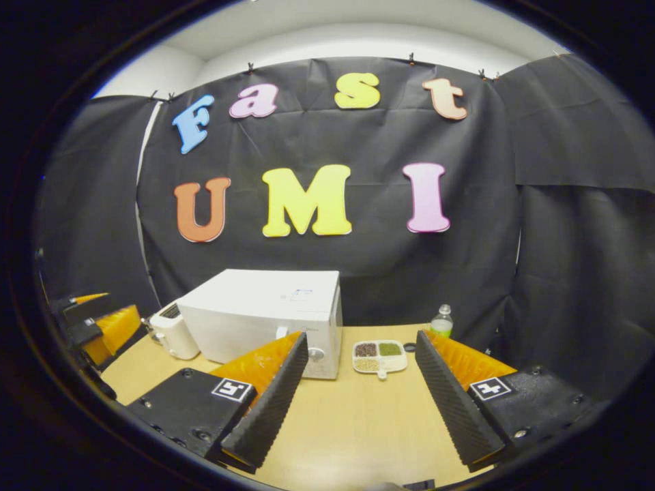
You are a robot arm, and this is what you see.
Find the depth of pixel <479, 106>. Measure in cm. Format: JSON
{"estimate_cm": 58.2}

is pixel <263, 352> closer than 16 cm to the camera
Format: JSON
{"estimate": true}

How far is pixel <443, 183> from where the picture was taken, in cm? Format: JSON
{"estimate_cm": 70.6}

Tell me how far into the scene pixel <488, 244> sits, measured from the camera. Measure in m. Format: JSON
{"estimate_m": 0.706}

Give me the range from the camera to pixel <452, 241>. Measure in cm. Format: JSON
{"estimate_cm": 74.3}

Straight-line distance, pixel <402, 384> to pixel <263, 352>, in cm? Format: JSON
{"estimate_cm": 50.5}

